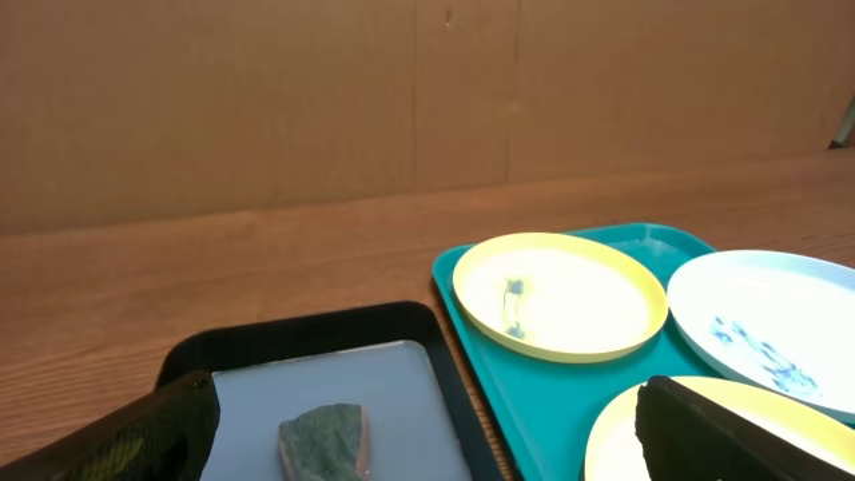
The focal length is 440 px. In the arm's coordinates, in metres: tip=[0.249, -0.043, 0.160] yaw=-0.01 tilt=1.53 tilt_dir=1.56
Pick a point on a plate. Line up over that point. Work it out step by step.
Plate: at (559, 295)
Going straight down, the gripper lands: below the image
Offset right in the image ≈ 0.123 m
Offset up in the image ≈ 0.264 m
Image right, in the arm's axes = (cos(yaw), sin(yaw)) = (cos(-0.01), sin(-0.01)) = (1.000, -0.010)
Image up, in the arm's axes = (-sin(yaw), cos(yaw)) = (0.010, 1.000)
Move = offset right · image right + offset up · image up = 0.123 · (1.000, -0.010) + 0.264 · (0.010, 1.000) = (0.126, 0.263) m
New position = tip + move = (0.249, -0.043) + (0.126, 0.263) = (0.375, 0.220) m
Distance to move = √(0.126² + 0.263²) = 0.292 m
Already lined up (within 0.02 m)? 0.292 ≥ 0.02, so no
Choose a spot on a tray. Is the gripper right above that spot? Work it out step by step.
Tray: at (548, 396)
Going straight down, the gripper lands: below the image
Offset right in the image ≈ 0.088 m
Offset up in the image ≈ 0.150 m
Image right, in the arm's axes = (cos(yaw), sin(yaw)) = (cos(-0.01), sin(-0.01)) = (1.000, -0.010)
Image up, in the arm's axes = (-sin(yaw), cos(yaw)) = (0.010, 1.000)
Move = offset right · image right + offset up · image up = 0.088 · (1.000, -0.010) + 0.150 · (0.010, 1.000) = (0.089, 0.149) m
New position = tip + move = (0.249, -0.043) + (0.089, 0.149) = (0.338, 0.106) m
Distance to move = √(0.089² + 0.149²) = 0.174 m
Lined up (within 0.02 m)? 0.174 ≥ 0.02, so no
